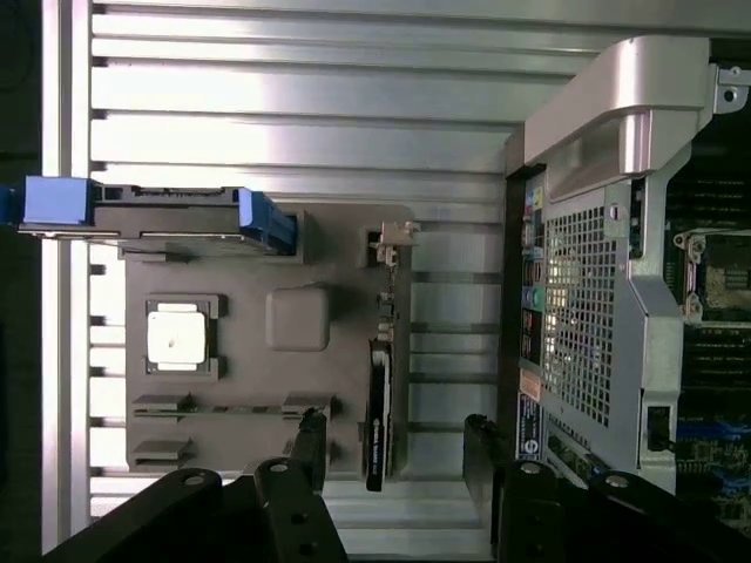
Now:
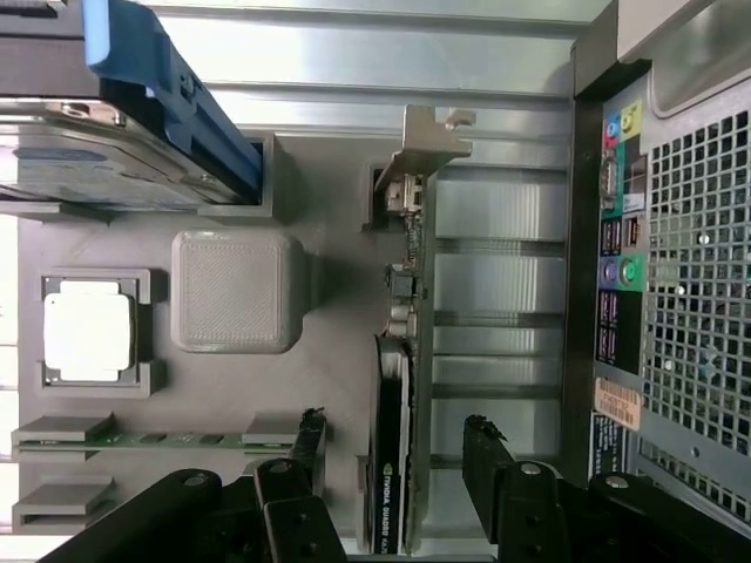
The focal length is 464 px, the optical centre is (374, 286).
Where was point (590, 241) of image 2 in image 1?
[517, 274]
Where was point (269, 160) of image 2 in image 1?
[301, 226]
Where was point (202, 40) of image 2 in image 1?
[250, 135]
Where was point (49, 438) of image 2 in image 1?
[153, 407]
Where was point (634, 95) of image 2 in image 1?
[540, 181]
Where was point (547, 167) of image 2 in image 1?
[489, 221]
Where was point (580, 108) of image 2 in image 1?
[510, 184]
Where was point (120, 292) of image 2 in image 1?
[198, 311]
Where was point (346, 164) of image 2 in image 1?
[350, 222]
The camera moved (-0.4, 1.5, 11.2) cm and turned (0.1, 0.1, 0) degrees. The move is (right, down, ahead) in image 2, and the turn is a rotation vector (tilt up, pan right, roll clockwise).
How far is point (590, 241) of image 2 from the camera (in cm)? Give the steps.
Same point in image 1: (517, 274)
Lens distortion: small
With the camera's turn undone = (517, 274) rotated by (-0.1, -0.1, 0) degrees = (516, 275)
Parallax in x = 516 - 590 = -74 px
Pixels from centre = 516 - 374 = 142 px
Depth = (focal length × move right - pixels from centre × move ahead) / parallax = (464 × (-0.4) - 142 × 11.2) / (-74) = (-185.6 - 1590.4) / (-74) = -1776 / (-74) = 24.0 cm
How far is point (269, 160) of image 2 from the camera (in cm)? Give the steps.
Same point in image 1: (301, 226)
Lens distortion: small
With the camera's turn undone = (301, 226) rotated by (-0.1, -0.1, 0) degrees = (300, 227)
Parallax in y = 227 - 160 = 67 px
Pixels from centre = 227 - 286 = -59 px
Depth = (focal length × move down - pixels from centre × move ahead) / parallax = (464 × 1.5 - (-59) × 11.2) / 67 = (696 - (-660.8)) / 67 = 1356.8 / 67 = 20.3 cm
